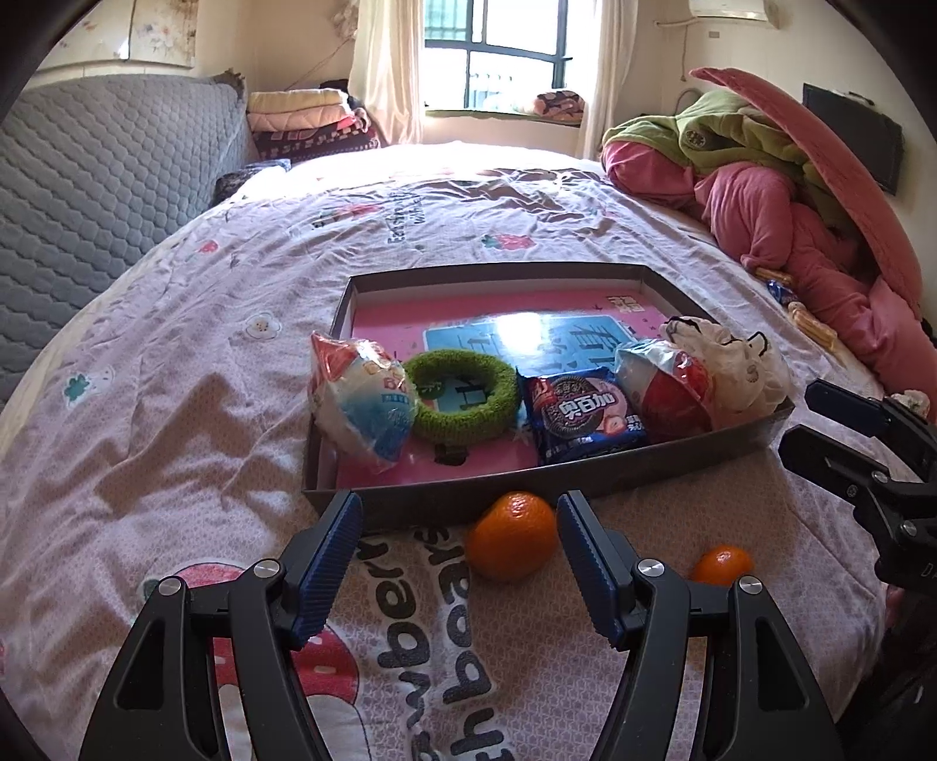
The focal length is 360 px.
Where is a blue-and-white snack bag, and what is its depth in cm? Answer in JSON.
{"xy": [363, 403], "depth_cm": 15.3}
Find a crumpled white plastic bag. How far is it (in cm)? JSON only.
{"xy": [731, 365], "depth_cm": 16.2}
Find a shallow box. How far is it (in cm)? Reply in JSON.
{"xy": [585, 477], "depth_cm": 15.8}
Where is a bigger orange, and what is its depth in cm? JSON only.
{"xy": [511, 536], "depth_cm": 12.9}
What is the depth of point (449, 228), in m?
0.46
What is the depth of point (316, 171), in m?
0.82
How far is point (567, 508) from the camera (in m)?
0.10
